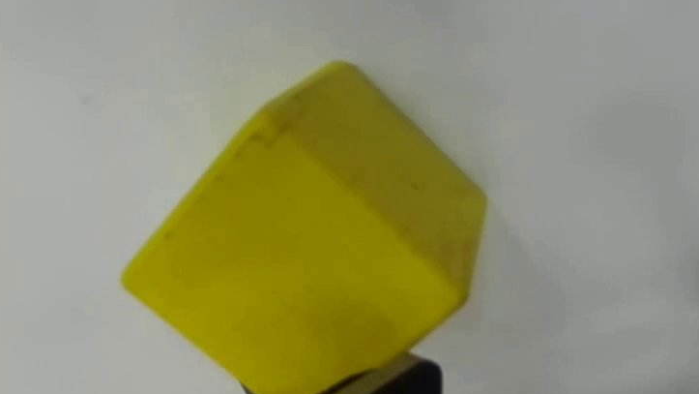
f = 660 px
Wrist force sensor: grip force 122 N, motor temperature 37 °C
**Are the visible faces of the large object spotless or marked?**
Slightly marked

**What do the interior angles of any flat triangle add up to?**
The interior angles of a flat triangle add up to 180 degrees.

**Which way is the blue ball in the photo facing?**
There is no blue ball to be seen; the main object is a yellow block.

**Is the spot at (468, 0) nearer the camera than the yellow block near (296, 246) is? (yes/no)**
no

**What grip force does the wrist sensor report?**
122 N

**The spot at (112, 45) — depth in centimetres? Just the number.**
17.2

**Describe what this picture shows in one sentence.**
A yellow cube-like block with a few dark marks is seen close up against a plain pale grey-white background, with a dark object partly visible at the bottom edge.

